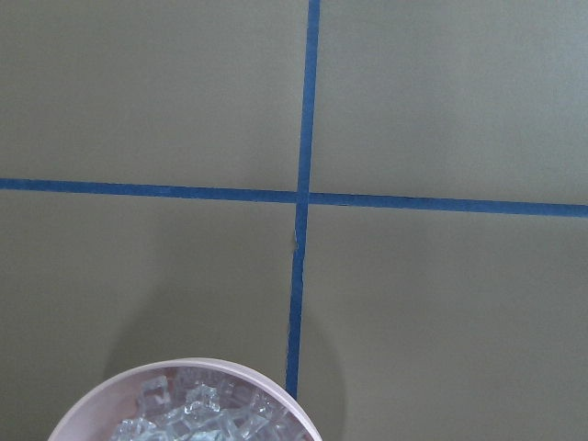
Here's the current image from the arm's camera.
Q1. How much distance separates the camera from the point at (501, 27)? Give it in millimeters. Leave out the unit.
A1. 362

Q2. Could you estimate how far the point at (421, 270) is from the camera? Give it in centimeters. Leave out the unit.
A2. 35.3

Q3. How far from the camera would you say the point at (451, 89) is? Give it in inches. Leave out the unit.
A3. 14.2

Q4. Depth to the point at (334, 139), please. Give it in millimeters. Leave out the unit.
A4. 365

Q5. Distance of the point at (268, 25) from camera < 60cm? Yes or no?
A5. yes

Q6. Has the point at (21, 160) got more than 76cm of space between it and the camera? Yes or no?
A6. no

